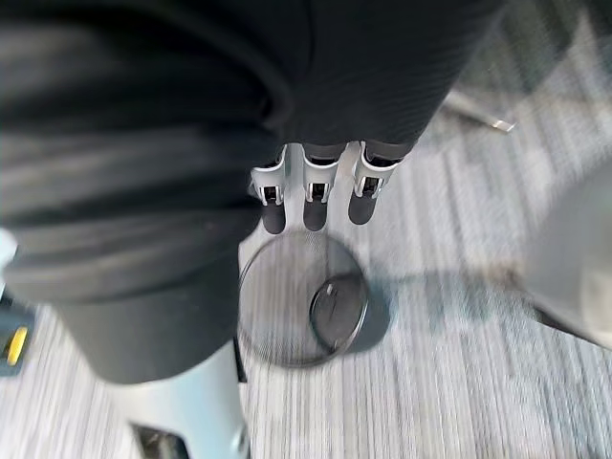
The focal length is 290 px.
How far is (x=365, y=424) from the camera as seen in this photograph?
571 millimetres

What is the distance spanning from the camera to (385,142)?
9.0 cm

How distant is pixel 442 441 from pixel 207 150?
2.107 ft

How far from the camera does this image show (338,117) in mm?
74

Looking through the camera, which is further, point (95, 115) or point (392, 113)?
point (392, 113)

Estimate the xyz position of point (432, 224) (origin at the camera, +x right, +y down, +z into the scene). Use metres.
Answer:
(0.282, -0.036, 0.610)

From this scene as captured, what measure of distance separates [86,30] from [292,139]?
4.9cm

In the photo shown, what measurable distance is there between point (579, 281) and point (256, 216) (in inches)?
9.24

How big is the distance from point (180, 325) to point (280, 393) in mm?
693

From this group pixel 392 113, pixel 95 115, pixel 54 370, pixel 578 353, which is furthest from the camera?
pixel 54 370

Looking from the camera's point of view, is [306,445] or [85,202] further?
[306,445]

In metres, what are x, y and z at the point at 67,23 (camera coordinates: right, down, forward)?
(-0.031, -0.029, 0.038)

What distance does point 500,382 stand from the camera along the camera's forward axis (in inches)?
19.28

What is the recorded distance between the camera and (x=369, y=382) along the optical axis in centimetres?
58.7

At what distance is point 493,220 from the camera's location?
559 mm

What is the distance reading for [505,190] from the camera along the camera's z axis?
56.0 centimetres

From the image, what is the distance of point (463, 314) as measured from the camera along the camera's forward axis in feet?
1.78

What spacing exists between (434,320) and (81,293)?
2.001 ft

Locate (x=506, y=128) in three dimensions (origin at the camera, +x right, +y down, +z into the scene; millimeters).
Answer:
(417, -227, 582)

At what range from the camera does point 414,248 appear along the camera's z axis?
0.62 metres

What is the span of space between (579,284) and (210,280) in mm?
244

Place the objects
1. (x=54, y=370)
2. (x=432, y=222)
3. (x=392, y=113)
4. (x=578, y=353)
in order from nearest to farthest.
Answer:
(x=392, y=113) → (x=578, y=353) → (x=432, y=222) → (x=54, y=370)
